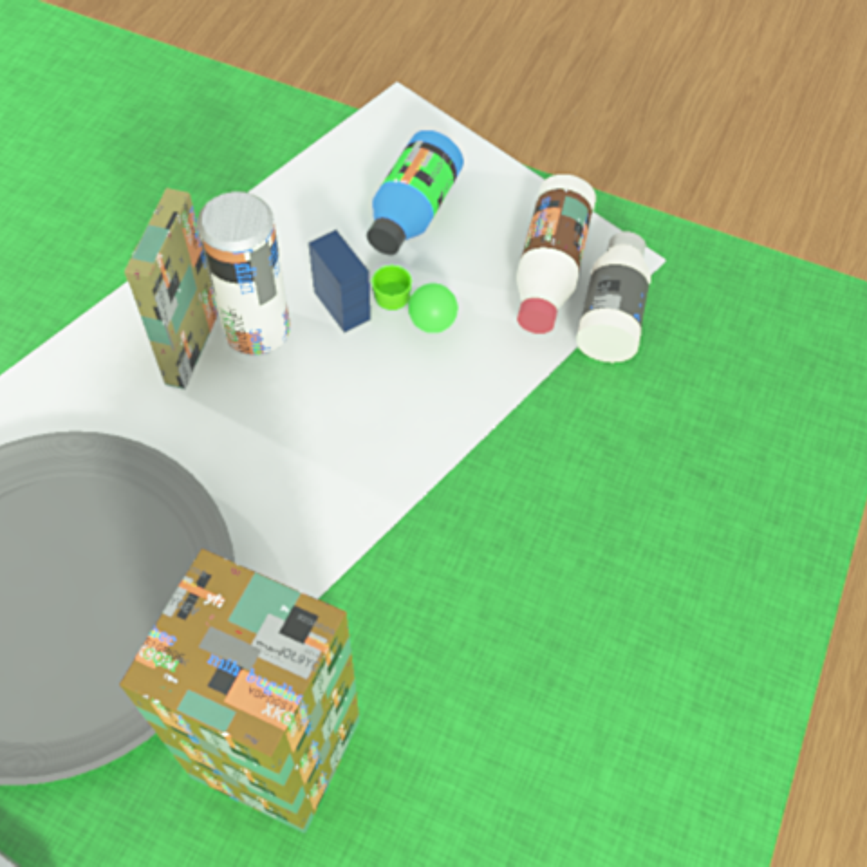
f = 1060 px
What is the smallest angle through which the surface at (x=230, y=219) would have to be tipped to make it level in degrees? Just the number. 0
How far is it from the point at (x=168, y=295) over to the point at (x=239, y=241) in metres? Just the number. 0.065
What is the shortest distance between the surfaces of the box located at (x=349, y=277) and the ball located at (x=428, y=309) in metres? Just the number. 0.030
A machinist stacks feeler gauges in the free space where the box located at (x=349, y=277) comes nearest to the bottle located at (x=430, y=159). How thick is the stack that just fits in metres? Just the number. 0.033
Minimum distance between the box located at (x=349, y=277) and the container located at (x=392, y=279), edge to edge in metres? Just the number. 0.011
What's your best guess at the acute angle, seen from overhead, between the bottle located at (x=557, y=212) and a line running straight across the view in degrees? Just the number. 76
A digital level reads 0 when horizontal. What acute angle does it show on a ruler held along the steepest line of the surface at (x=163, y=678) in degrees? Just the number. 0
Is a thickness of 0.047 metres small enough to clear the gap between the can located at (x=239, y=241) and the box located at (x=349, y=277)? Nope.
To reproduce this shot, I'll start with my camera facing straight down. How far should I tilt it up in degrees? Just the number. 30
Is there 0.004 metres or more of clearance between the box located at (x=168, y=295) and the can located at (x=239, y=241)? Yep.
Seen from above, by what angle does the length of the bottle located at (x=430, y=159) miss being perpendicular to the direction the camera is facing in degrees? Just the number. 66
